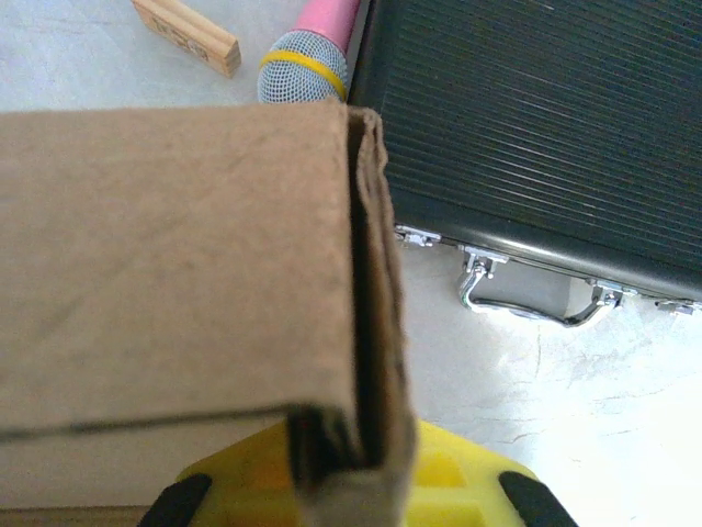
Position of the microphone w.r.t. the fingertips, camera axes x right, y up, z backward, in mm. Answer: (-24, 139, -134)
